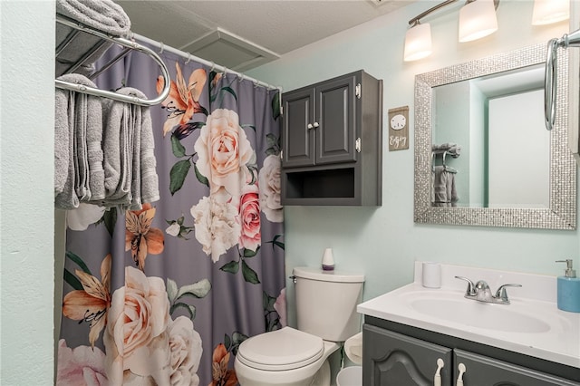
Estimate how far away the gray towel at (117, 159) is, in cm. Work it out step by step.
Edges: (117, 101), (117, 204)
Physical size: about 25.2 cm
Size in the image = 204 - 101 = 103 px
Focal length: about 330 px
Depth = focal length * physical size / size in the image = 330 * 25.2 / 103 = 80.7 cm
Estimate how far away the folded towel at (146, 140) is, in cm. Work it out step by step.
Edges: (146, 96), (150, 203)
Physical size: about 28.2 cm
Size in the image = sqrt((150 - 146)^2 + (203 - 96)^2) = 107 px
Depth = focal length * physical size / size in the image = 330 * 28.2 / 107 = 87.0 cm
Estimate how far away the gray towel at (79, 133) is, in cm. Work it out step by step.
Edges: (77, 74), (76, 208)
Physical size: about 30.1 cm
Size in the image = sqrt((77 - 76)^2 + (208 - 74)^2) = 134 px
Depth = focal length * physical size / size in the image = 330 * 30.1 / 134 = 74.1 cm
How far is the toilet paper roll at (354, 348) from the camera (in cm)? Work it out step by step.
Edges: (359, 332), (358, 364)
Physical size: about 16.0 cm
Size in the image = sqrt((359 - 358)^2 + (364 - 332)^2) = 32 px
Depth = focal length * physical size / size in the image = 330 * 16.0 / 32 = 165.0 cm
